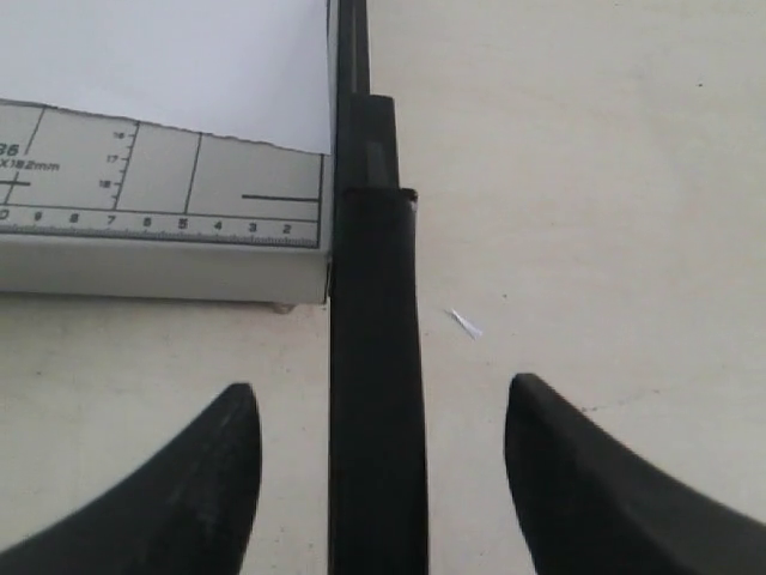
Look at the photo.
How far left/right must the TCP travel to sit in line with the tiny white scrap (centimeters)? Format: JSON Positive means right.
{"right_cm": 3.3}

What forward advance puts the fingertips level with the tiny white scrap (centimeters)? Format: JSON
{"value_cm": 9.0}

